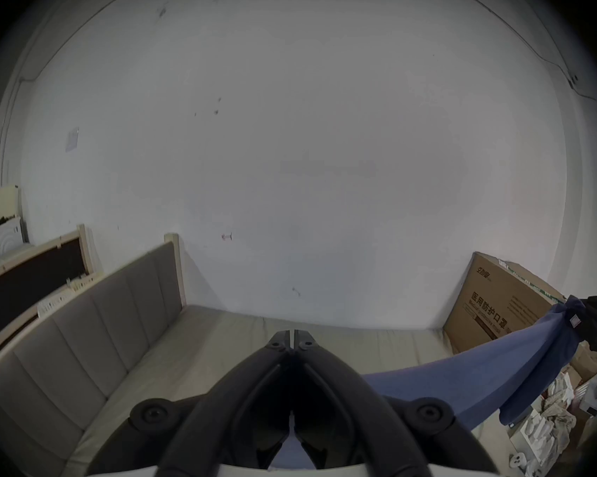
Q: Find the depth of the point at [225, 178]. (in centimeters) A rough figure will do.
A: 76 centimeters
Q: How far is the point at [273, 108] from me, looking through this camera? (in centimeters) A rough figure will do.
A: 68 centimeters
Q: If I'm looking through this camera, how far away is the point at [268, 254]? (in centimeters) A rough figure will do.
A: 84 centimeters
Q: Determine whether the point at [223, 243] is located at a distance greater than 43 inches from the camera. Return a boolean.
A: False
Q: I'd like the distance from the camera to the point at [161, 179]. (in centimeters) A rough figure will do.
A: 76 centimeters
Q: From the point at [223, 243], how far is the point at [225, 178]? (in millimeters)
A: 283 millimeters
